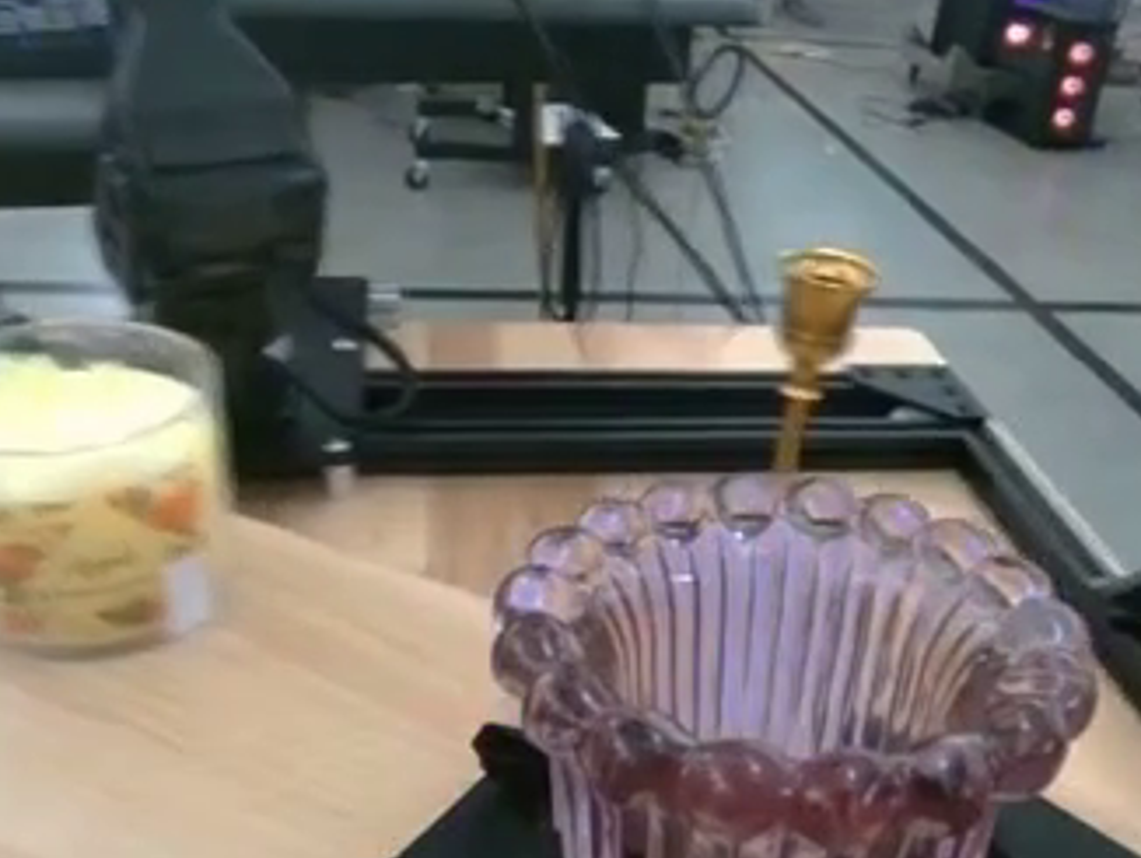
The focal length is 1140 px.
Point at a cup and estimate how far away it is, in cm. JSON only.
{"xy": [57, 429], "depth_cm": 19.0}
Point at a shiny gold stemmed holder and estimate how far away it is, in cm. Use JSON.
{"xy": [827, 274], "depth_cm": 36.0}
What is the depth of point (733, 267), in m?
3.162
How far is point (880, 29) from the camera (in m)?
5.210
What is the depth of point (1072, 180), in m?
4.130
